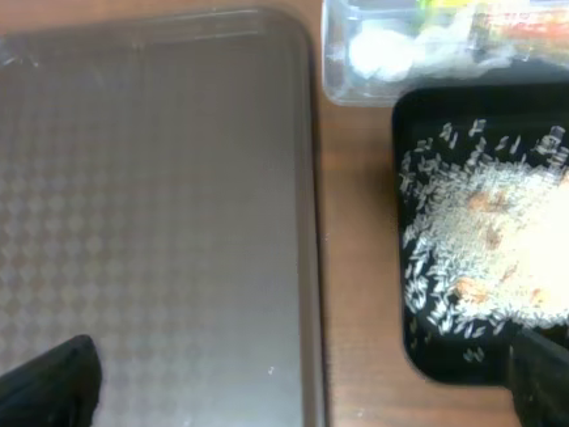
Q1. What's the depth to point (x=84, y=294)?
(1) 96.6 cm (2) 55.1 cm (3) 31.4 cm
A1. 3

Q2. What depth would a depth sensor at the camera report for point (x=360, y=21)?
(1) 105.1 cm (2) 16.7 cm (3) 30.9 cm (4) 57.0 cm
A2. 3

Q3. Need depth of point (x=50, y=212) from the camera.
(1) 33.4 cm (2) 20.8 cm (3) 86.1 cm (4) 53.6 cm
A3. 1

